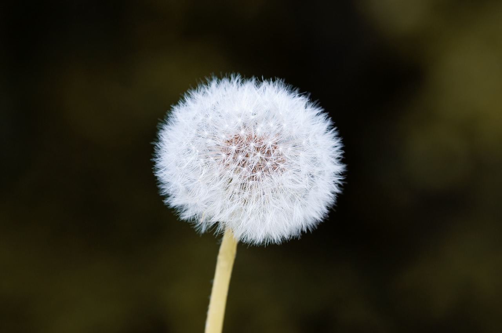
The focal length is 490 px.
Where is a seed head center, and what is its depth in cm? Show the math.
Pixel: (252, 155)
Endpoints: (220, 150), (284, 159)
Apparent size = √((284 − 220)² + (159 − 150)²) = 65 px
True size ≈ 1.5 cm
Distance from the camera = focal length × true size ÷ apparent size = 490 × 1.5 ÷ 65 = 11.3 cm
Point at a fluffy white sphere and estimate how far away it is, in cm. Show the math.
Pixel: (248, 159)
Endpoints: (158, 136), (339, 182)
Apparent size = √((339 − 158)² + (182 − 136)²) = 187 px
True size ≈ 4.4 cm
Distance from the camera = focal length × true size ÷ apparent size = 490 × 4.4 ÷ 187 = 11.5 cm
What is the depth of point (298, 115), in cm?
12.1
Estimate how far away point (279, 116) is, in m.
0.118
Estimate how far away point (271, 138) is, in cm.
11.5
